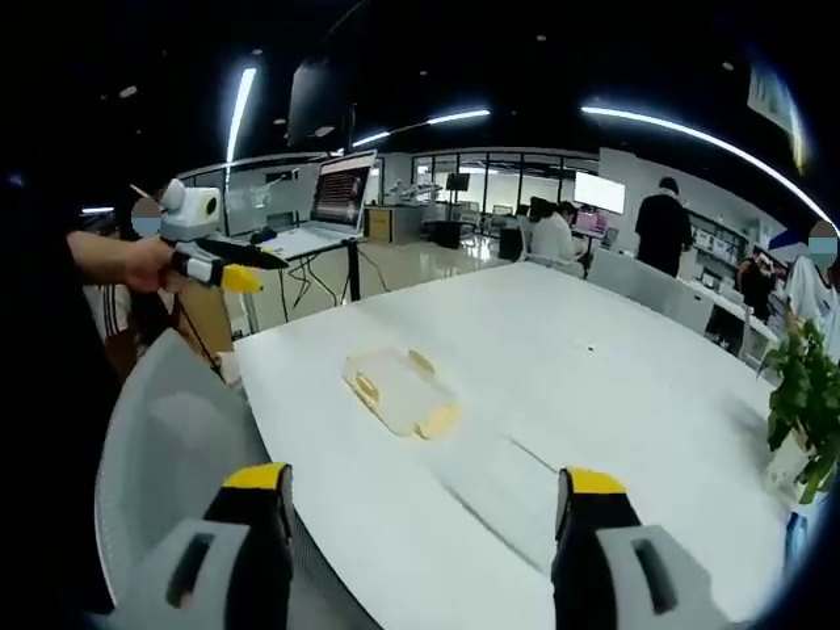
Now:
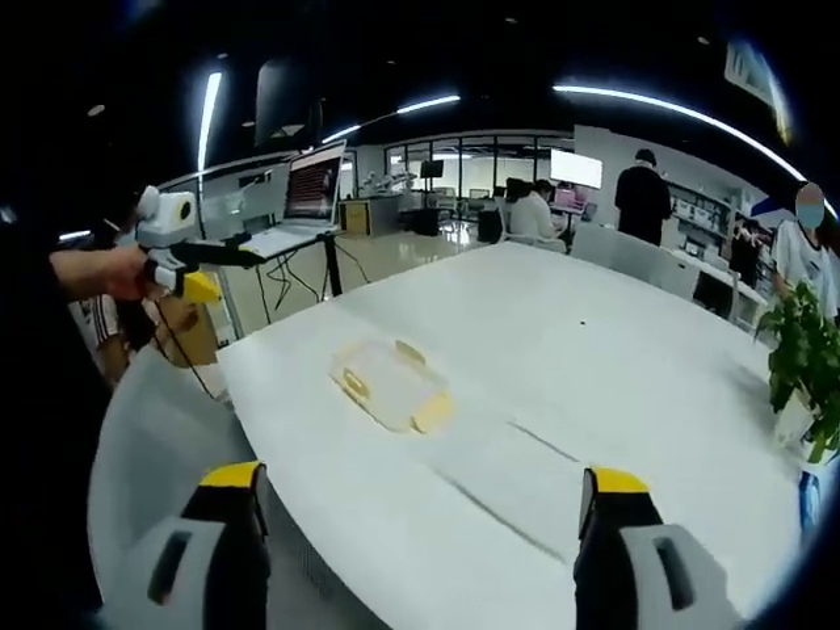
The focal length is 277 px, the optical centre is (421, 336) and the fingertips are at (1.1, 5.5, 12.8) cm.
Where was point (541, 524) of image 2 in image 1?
[528, 536]
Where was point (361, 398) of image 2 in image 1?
[371, 401]
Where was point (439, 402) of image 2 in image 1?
[445, 412]
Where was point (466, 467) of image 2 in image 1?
[464, 477]
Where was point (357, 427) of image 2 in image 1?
[364, 428]
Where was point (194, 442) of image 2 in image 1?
[206, 430]
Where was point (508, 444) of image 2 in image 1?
[506, 458]
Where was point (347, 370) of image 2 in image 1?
[359, 373]
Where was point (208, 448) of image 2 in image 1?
[218, 436]
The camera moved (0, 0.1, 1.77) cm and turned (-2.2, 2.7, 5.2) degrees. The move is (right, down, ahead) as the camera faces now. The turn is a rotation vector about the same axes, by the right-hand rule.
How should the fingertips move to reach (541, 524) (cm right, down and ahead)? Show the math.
Match in image 1: (528, 536)
Lens distortion: too large to triangulate
Estimated depth ≈ 20.0 cm
Right of the camera ≈ 11.4 cm
Down from the camera ≈ 17.9 cm
Offset = (right, down, depth) − fingertips = (11.4, 17.9, 20.0) − (1.1, 5.5, 12.8) = (10.3, 12.4, 7.2) cm
If I closed now, would that point be between the fingertips? no
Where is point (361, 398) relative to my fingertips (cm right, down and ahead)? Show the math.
Match in image 1: (371, 401)
Lens distortion: small
Corrected for the turn = (371, 401) rotated by (2.2, -2.7, -5.2) degrees = (364, 395)
Disparity in x = 364 − 361 = 3 px, too small to triangulate
Estimated depth ≈ 34.6 cm
Right of the camera ≈ -7.8 cm
Down from the camera ≈ 8.0 cm
Offset = (right, down, depth) − fingertips = (-7.8, 8.0, 34.6) − (1.1, 5.5, 12.8) = (-8.9, 2.5, 21.8) cm
If I closed now, would that point be between the fingertips? no
